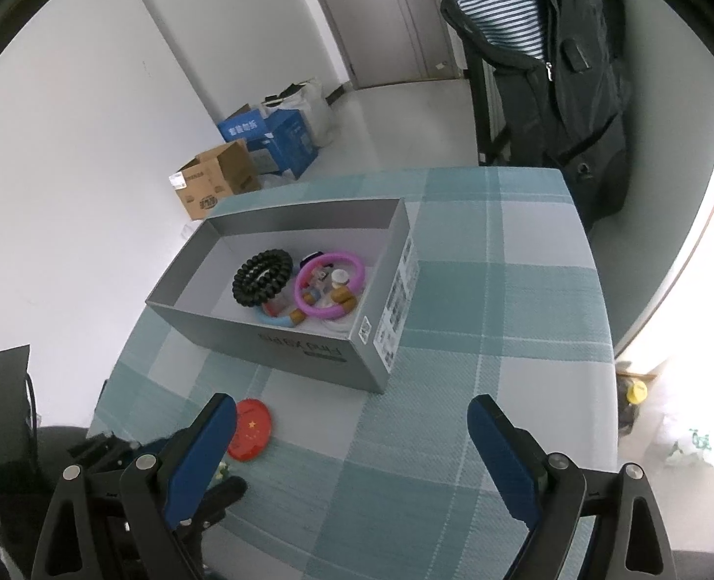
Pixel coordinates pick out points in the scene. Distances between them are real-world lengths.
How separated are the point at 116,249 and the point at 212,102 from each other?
2.581ft

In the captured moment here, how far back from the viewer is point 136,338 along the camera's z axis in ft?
0.894

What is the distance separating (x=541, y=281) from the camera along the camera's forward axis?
176 millimetres

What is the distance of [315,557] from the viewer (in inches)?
4.39

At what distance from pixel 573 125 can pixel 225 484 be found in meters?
0.453

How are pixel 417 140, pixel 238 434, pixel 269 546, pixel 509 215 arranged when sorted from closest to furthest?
1. pixel 269 546
2. pixel 238 434
3. pixel 509 215
4. pixel 417 140

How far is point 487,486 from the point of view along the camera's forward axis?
0.377ft

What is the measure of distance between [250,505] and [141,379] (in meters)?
0.179

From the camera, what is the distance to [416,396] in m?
0.158

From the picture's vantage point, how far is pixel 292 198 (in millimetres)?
343

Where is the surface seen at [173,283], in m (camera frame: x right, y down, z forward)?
(-0.152, -0.008, 0.219)

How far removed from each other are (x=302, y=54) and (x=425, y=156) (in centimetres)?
130.9

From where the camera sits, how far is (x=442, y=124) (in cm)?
128.9

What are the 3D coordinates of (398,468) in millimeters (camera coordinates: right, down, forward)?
(22, 91, 136)

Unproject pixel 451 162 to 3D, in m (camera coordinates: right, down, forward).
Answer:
(0.354, -0.486, 1.037)

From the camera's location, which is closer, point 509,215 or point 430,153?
point 509,215

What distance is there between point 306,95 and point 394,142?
49.1cm

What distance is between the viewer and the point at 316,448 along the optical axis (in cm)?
15.5

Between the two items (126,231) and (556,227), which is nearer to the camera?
(556,227)

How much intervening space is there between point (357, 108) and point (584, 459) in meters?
2.106

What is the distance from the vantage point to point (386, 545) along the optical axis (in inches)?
4.31

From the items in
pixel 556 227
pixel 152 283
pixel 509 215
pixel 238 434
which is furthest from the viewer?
pixel 152 283

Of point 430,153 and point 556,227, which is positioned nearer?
point 556,227
